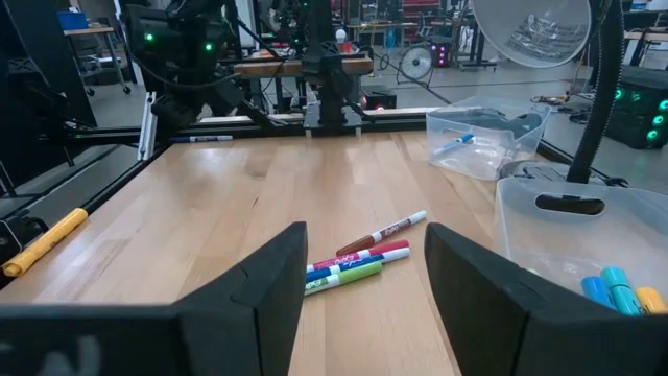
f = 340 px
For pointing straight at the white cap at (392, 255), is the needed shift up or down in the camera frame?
Down

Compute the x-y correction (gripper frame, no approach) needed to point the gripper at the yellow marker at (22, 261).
Left: 35.3 cm; down: 14.9 cm

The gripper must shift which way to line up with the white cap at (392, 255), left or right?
Right

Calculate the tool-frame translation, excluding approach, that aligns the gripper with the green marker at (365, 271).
Right: 2.1 cm; down: 13.9 cm

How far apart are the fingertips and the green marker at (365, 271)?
Approximately 23.6 cm

